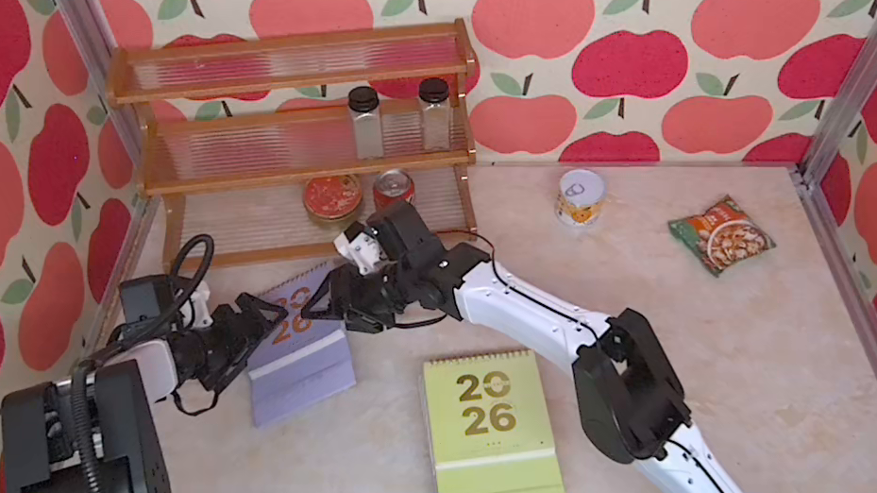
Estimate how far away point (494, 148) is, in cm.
125.5
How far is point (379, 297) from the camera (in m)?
0.876
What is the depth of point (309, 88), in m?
1.146
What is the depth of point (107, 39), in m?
1.058
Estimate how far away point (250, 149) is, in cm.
109.4
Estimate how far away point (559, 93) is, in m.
1.162
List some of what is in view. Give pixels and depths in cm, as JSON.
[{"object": "green orange snack packet", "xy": [719, 237], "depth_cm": 109.3}, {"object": "white yellow food can", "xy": [581, 191], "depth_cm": 111.3}]
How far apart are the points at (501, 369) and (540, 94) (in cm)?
49.6
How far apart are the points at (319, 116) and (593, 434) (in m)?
0.722
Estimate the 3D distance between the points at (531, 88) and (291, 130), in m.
0.409
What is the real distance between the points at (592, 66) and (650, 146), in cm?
21.0
